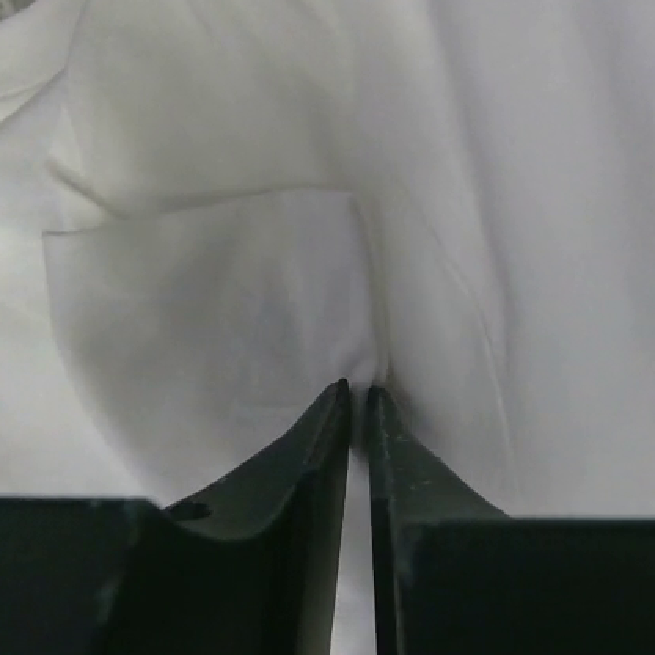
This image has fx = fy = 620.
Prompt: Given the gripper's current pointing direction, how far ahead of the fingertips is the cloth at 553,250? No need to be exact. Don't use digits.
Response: two centimetres

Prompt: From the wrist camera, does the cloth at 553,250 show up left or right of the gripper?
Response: right

